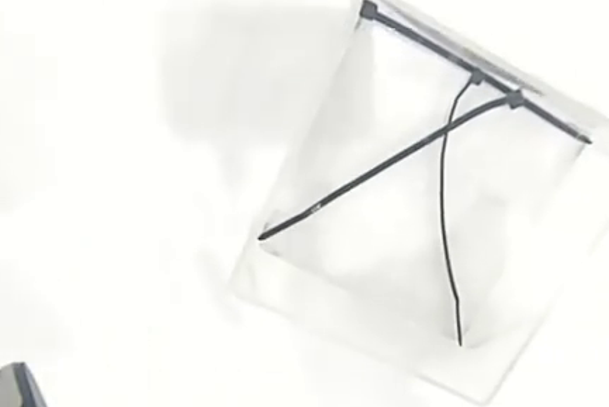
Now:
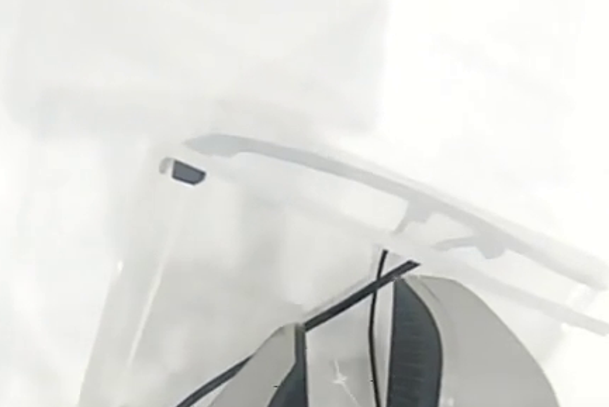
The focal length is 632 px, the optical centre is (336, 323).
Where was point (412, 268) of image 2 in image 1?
[474, 116]
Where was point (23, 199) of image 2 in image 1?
[248, 53]
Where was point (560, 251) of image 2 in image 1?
[567, 111]
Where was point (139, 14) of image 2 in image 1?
out of view
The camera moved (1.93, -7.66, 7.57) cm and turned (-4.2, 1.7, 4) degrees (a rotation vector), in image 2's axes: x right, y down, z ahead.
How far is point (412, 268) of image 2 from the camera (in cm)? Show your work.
In image 1: (474, 116)
Lens distortion: small
Without the rotation = (474, 116) rotated by (4.2, -1.7, -4) degrees = (441, 56)
Shift in y = 56 - 268 = -212 px
Pixels from centre = 56 - 323 = -267 px
Depth = (focal length * move down - pixels from centre * move ahead) / shift = (632 * (-7.66) - (-267) * 7.57) / (-212) = (-4841.12 - (-2021.19)) / (-212) = -2819.93 / (-212) = 13.3 cm
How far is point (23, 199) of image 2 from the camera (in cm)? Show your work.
In image 1: (248, 53)
Lens distortion: small
Without the rotation = (248, 53) rotated by (4.2, -1.7, -4) degrees = (204, 3)
Shift in y = 3 - 199 = -196 px
Pixels from centre = 3 - 323 = -320 px
Depth = (focal length * move down - pixels from centre * move ahead) / shift = (632 * (-7.66) - (-320) * 7.57) / (-196) = (-4841.12 - (-2422.4)) / (-196) = -2418.72 / (-196) = 12.3 cm
